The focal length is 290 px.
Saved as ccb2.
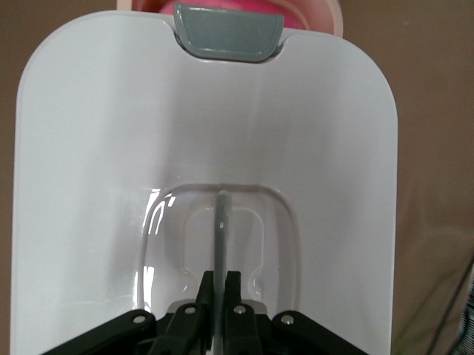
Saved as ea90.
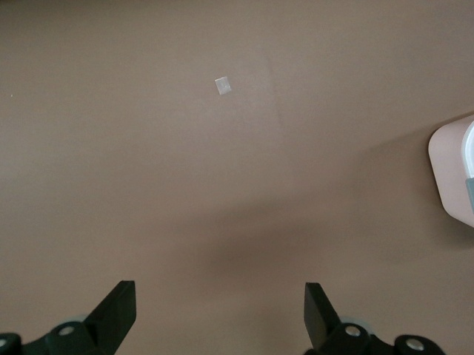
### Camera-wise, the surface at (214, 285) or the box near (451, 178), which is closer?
box near (451, 178)

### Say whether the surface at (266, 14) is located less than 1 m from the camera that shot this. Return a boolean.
true

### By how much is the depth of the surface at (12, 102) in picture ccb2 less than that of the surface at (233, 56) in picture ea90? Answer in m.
0.178

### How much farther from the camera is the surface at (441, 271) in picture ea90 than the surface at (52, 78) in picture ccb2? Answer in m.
0.435

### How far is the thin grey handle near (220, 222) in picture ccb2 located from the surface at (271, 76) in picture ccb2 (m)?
0.095

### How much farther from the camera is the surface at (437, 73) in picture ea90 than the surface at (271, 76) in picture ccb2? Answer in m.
0.354

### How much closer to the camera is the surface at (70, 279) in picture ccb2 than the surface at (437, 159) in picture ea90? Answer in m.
0.354

